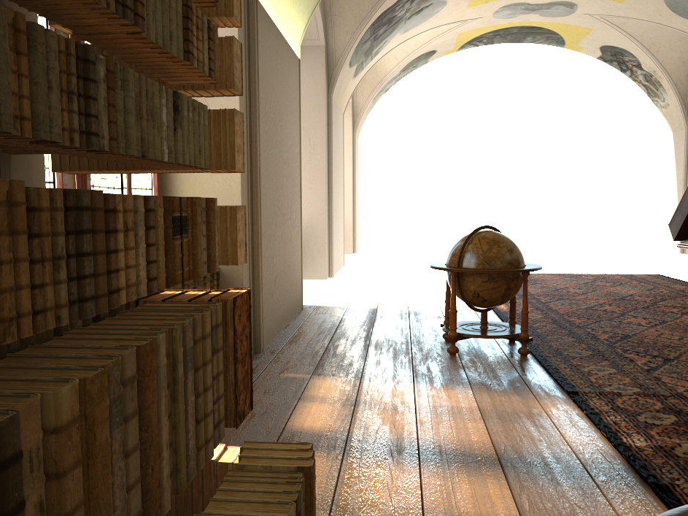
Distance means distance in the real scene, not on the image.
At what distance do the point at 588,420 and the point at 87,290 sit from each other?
4.49 metres

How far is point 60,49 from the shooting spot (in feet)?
5.16

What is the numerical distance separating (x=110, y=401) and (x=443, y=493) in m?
2.63

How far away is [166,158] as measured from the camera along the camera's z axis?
2.22m

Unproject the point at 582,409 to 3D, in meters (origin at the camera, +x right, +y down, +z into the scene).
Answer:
(1.95, 1.24, 5.30)

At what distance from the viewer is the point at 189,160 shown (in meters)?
2.43

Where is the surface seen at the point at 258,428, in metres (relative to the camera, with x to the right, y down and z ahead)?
(-0.65, 1.29, 4.87)

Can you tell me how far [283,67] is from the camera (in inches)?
348

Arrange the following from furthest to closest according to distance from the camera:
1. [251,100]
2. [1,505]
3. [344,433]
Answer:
[251,100]
[344,433]
[1,505]

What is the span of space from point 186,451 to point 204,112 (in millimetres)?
1316

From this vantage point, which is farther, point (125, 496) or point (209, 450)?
point (209, 450)

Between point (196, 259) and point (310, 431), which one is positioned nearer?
point (196, 259)

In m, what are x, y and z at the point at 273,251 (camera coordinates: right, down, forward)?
(-0.89, -0.08, 8.14)

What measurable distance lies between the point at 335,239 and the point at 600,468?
40.0ft

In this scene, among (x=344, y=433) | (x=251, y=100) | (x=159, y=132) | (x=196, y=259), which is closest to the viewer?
(x=159, y=132)

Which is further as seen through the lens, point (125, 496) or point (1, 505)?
point (125, 496)

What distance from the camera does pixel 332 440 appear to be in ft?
15.2

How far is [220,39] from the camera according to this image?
2788 millimetres

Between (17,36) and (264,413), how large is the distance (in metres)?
4.23

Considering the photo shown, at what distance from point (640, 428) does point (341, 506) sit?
2506 mm

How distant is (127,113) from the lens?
1.91m

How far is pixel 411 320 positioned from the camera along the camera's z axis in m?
9.54

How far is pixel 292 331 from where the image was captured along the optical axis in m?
8.67
